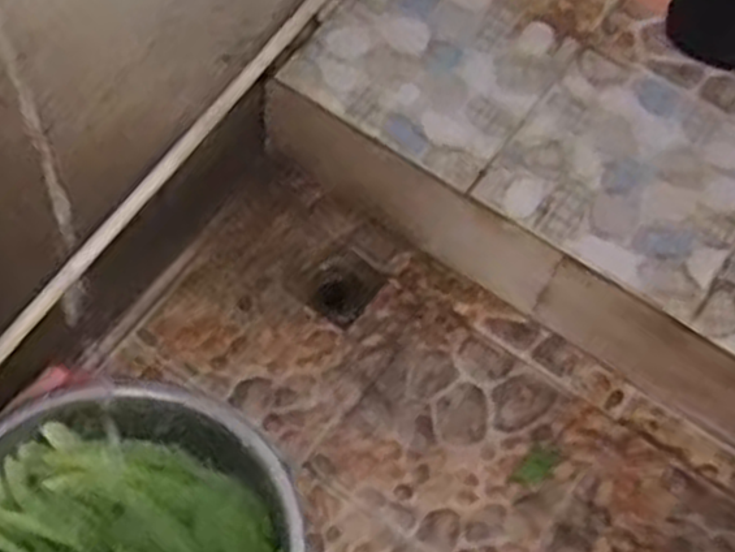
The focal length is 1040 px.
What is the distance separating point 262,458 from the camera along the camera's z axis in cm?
98.6

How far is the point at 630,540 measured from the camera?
1.32 m

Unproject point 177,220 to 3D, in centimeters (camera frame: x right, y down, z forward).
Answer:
(-25.9, -7.5, 139.5)

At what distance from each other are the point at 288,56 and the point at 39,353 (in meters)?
0.51

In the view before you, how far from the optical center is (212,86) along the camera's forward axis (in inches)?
48.24

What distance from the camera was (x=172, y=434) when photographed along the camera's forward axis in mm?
1026

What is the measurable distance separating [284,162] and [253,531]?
618mm

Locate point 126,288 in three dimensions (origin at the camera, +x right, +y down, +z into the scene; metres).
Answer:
(-0.318, 0.016, 1.347)

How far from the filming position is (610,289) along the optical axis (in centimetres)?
126.8

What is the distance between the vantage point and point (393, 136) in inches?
50.77

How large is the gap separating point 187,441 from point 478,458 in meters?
0.46

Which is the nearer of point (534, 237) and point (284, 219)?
point (534, 237)

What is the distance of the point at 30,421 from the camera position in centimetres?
100.3

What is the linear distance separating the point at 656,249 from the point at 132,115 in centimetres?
63.0

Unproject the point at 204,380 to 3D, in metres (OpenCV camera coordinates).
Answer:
(-0.216, 0.139, 1.357)

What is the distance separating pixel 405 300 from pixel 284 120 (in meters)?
0.29

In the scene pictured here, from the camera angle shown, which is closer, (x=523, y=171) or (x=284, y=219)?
(x=523, y=171)

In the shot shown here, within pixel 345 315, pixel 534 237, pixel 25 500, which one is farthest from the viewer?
pixel 345 315

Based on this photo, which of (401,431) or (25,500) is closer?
(25,500)

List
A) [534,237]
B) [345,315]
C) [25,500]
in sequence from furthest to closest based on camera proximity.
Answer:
1. [345,315]
2. [534,237]
3. [25,500]

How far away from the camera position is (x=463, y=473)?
4.406 feet

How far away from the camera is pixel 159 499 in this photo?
99.3 cm

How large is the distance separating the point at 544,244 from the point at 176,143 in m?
0.46
